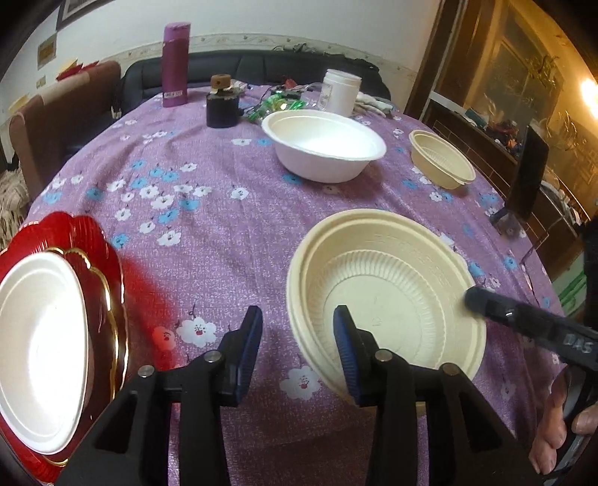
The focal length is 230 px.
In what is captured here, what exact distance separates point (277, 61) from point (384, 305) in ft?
5.022

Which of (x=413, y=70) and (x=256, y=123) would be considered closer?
(x=256, y=123)

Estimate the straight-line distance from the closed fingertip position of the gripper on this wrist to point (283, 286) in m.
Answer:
0.042

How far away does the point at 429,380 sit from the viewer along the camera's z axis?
64 mm

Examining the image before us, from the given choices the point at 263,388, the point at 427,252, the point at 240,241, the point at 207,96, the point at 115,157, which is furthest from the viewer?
the point at 207,96

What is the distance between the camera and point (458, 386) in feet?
0.173

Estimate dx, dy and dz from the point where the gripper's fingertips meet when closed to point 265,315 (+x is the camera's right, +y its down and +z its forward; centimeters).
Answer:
(-2.2, 0.9, 2.1)

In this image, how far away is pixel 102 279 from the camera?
103 millimetres

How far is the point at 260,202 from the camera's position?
0.222 m

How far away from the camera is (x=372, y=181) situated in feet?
0.943

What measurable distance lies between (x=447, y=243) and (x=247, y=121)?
1.216 ft

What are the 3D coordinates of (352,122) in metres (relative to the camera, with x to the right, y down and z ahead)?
(0.078, -0.185, 0.285)

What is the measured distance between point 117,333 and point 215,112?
0.351 meters

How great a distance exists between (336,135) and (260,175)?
0.133 m

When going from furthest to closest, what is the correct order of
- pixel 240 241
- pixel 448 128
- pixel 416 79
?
pixel 416 79 → pixel 448 128 → pixel 240 241

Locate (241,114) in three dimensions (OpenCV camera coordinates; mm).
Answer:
(-102, -247, 350)

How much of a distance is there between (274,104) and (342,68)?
4.308 feet

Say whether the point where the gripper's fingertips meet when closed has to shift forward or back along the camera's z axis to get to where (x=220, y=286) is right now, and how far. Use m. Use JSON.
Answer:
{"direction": "forward", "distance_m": 0.029}

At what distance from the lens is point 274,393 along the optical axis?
0.390 ft

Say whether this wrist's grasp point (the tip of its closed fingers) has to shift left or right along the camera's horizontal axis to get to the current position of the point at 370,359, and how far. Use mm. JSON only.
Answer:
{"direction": "right", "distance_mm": 27}

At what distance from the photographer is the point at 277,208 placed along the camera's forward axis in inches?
8.71

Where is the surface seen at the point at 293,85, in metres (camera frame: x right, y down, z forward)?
(-0.024, -0.826, 0.919)

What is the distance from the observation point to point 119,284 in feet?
0.321

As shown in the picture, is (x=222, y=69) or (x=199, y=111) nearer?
(x=199, y=111)

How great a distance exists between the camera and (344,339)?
0.305 feet

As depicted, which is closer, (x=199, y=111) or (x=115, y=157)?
(x=115, y=157)

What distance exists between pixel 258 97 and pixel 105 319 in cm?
55.1
